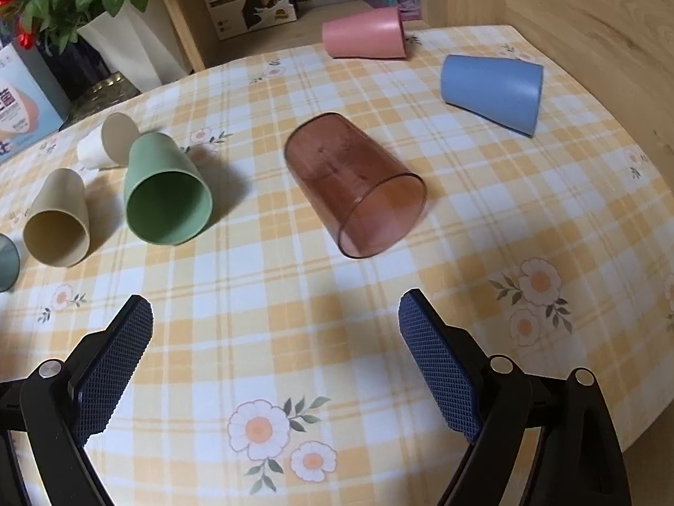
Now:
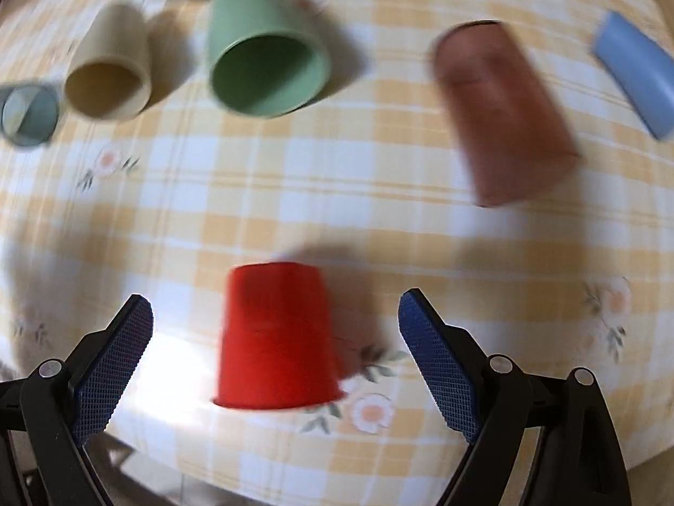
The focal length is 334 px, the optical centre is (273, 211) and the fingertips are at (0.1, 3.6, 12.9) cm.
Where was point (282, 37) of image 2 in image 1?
[176, 173]
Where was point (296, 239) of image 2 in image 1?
[209, 329]
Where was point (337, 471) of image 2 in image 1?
out of view
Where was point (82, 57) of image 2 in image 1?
[35, 210]
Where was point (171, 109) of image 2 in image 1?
[107, 252]
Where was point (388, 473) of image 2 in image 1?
out of view
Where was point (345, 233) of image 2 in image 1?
[247, 315]
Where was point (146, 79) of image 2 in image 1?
[86, 231]
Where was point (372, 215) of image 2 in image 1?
[267, 295]
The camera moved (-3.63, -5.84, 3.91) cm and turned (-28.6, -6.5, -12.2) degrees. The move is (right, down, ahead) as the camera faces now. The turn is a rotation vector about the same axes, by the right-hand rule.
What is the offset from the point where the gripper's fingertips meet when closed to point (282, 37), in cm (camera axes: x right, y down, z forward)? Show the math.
Same point in image 1: (176, 173)
Lens distortion: too large to triangulate
Estimated depth: about 22.3 cm
Right of the camera: about 0.7 cm
Down from the camera: about -12.8 cm
From the fingertips = (right, down, depth) - fingertips = (0.7, -12.8, 22.3) - (0.1, 3.6, 12.9) = (0.6, -16.4, 9.4) cm
Between the fingers? no
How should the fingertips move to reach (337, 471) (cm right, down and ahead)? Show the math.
Same point in image 1: out of view, so can't triangulate
Estimated depth: about 15.5 cm
Right of the camera: about 3.9 cm
Down from the camera: about 15.9 cm
From the fingertips = (right, down, depth) - fingertips = (3.9, 15.9, 15.5) - (0.1, 3.6, 12.9) = (3.8, 12.3, 2.6) cm
Between the fingers? no
